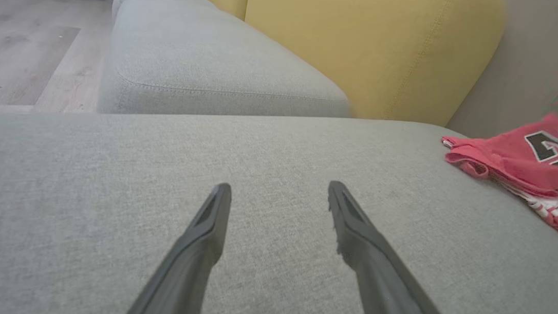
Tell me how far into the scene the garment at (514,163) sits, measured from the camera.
Looks like 317 millimetres.
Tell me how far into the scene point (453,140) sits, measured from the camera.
Looks like 393 millimetres.
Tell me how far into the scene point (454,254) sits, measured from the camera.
Looks like 182 millimetres.
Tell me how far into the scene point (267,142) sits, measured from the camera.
Looks like 262 millimetres.
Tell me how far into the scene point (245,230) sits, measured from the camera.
Looks like 154 millimetres.
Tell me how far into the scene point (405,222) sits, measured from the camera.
Looks like 198 millimetres.
